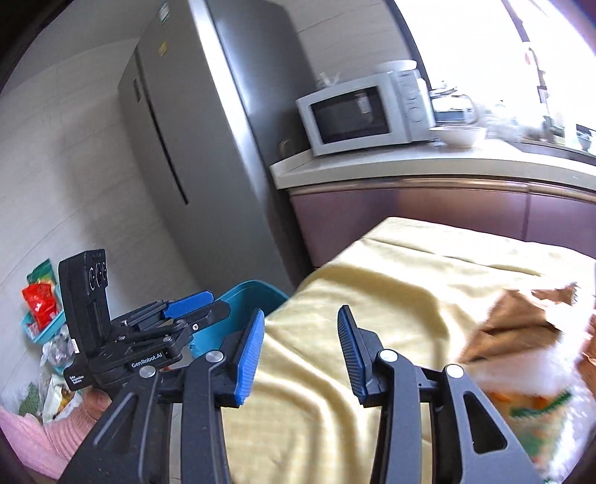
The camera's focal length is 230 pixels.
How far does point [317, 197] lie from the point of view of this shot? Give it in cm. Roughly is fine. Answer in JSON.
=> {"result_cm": 69}
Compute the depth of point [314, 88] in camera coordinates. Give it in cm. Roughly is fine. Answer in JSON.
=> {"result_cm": 91}
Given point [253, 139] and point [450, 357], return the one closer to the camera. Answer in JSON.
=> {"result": "point [450, 357]"}
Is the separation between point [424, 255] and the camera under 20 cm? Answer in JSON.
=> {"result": false}
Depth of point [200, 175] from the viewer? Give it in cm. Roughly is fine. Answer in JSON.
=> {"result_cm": 80}
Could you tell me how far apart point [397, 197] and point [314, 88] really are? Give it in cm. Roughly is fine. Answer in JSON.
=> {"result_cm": 79}
